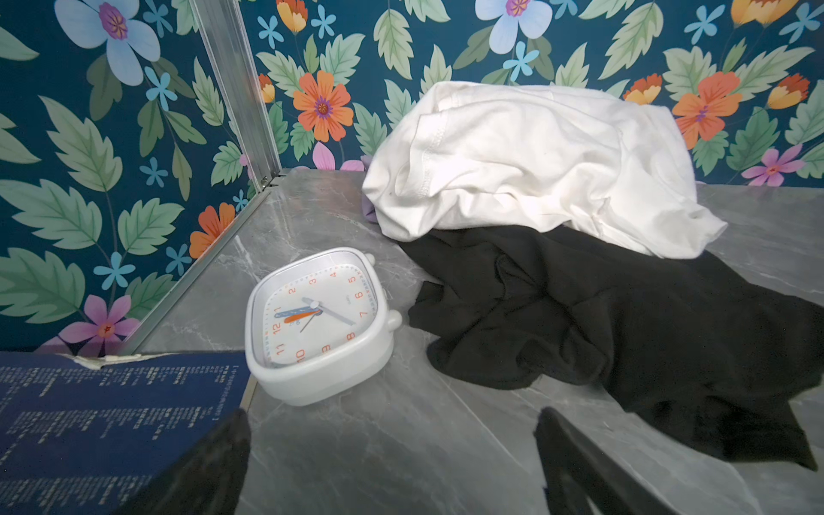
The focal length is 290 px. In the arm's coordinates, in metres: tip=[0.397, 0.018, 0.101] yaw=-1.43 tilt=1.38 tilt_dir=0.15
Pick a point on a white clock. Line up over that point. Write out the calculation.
White clock: pixel (322, 322)
Spot straight below the gripper: (398, 511)
Gap right in the image ≈ -0.049 m
Gap up in the image ≈ 0.084 m
Image right, in the arm's axes = (cos(yaw), sin(yaw)) = (cos(-1.43), sin(-1.43)) = (0.140, -0.990)
Image up, in the arm's axes = (-sin(yaw), cos(yaw)) = (0.990, 0.140)
Move = gap right × image right + gap up × image up = -0.049 × (0.140, -0.990) + 0.084 × (0.990, 0.140) = (0.076, 0.060) m
New position = tip + move = (0.397, 0.018) + (0.076, 0.060) = (0.473, 0.078) m
Length of the move = √(0.076² + 0.060²) = 0.097 m
Lined up already (within 0.02 m)? 0.097 ≥ 0.02, so no
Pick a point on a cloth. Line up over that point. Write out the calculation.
Cloth: pixel (702, 349)
Spot straight below the gripper: (398, 511)
Gap right in the image ≈ 0.160 m
Gap up in the image ≈ 0.047 m
Image right, in the arm's axes = (cos(yaw), sin(yaw)) = (cos(-1.43), sin(-1.43)) = (0.140, -0.990)
Image up, in the arm's axes = (-sin(yaw), cos(yaw)) = (0.990, 0.140)
Move = gap right × image right + gap up × image up = 0.160 × (0.140, -0.990) + 0.047 × (0.990, 0.140) = (0.069, -0.152) m
New position = tip + move = (0.397, 0.018) + (0.069, -0.152) = (0.466, -0.134) m
Length of the move = √(0.069² + (-0.152)²) = 0.167 m
Lined up already (within 0.02 m)? 0.167 ≥ 0.02, so no
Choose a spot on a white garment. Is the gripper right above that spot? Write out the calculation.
White garment: pixel (533, 156)
Spot straight below the gripper: (398, 511)
Gap right in the image ≈ 0.108 m
Gap up in the image ≈ 0.175 m
Image right, in the arm's axes = (cos(yaw), sin(yaw)) = (cos(-1.43), sin(-1.43)) = (0.140, -0.990)
Image up, in the arm's axes = (-sin(yaw), cos(yaw)) = (0.990, 0.140)
Move = gap right × image right + gap up × image up = 0.108 × (0.140, -0.990) + 0.175 × (0.990, 0.140) = (0.188, -0.082) m
New position = tip + move = (0.397, 0.018) + (0.188, -0.082) = (0.585, -0.064) m
Length of the move = √(0.188² + (-0.082)²) = 0.205 m
Lined up (within 0.02 m)? 0.205 ≥ 0.02, so no
